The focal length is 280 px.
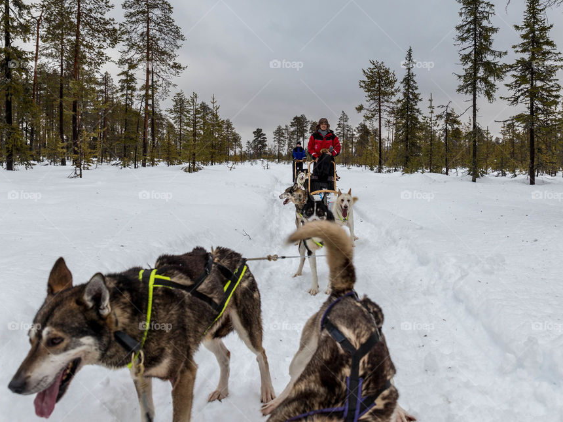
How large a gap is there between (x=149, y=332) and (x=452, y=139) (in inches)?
1508

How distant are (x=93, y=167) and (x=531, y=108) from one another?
101 feet

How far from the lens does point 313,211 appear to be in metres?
5.83

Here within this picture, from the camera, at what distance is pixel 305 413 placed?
130 cm

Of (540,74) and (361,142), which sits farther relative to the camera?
(361,142)

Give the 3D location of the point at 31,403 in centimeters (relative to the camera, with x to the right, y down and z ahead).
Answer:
(-179, 138, 199)

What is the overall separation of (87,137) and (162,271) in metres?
15.8

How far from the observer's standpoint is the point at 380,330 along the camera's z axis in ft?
6.71

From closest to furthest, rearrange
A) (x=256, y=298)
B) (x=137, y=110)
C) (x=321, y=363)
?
1. (x=321, y=363)
2. (x=256, y=298)
3. (x=137, y=110)

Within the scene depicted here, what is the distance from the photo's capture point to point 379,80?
93.7 feet

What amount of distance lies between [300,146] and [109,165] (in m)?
16.7

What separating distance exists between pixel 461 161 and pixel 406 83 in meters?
23.3

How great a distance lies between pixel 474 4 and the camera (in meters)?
19.1

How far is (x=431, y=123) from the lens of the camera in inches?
1332

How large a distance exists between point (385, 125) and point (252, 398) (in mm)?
30769

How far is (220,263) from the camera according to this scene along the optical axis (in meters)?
2.50

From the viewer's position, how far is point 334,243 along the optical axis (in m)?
2.05

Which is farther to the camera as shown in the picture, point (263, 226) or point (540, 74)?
point (540, 74)

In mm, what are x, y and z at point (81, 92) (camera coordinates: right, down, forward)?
(-10491, -6219, 14578)

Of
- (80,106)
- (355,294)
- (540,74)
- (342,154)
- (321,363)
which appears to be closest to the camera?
(321,363)

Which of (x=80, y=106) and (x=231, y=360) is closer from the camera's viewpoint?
(x=231, y=360)

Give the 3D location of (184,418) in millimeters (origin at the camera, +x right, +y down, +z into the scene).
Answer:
(-669, 1425, 1933)

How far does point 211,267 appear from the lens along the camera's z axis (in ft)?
7.62
